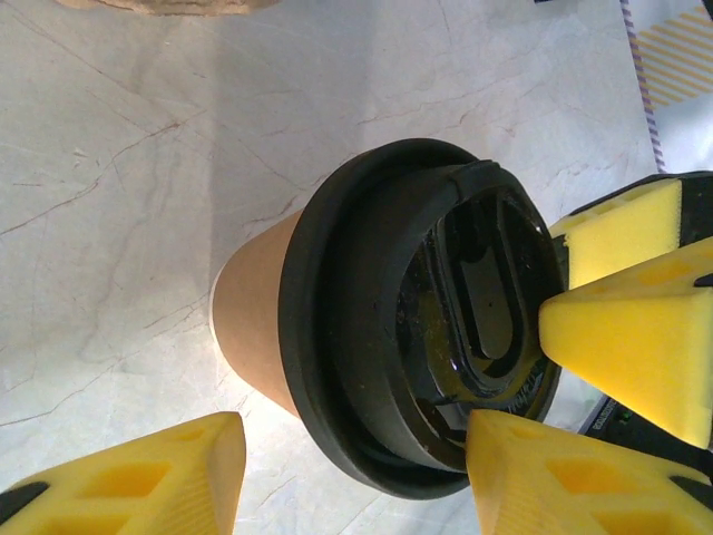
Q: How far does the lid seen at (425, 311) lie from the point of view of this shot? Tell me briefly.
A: I'd say 0.092 m.
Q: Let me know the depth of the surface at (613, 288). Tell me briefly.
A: It's roughly 0.104 m from the lens.
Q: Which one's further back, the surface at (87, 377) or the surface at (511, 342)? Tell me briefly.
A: The surface at (87, 377) is deeper.
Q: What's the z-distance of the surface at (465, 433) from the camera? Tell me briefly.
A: It's 0.094 m away.
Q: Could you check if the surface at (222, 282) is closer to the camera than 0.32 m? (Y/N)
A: Y
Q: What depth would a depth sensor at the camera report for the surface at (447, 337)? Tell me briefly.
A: It's roughly 0.096 m from the lens.
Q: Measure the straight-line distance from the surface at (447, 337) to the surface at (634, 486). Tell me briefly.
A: Roughly 0.042 m in a straight line.
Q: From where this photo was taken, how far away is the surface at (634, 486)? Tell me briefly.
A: It's 0.062 m away.
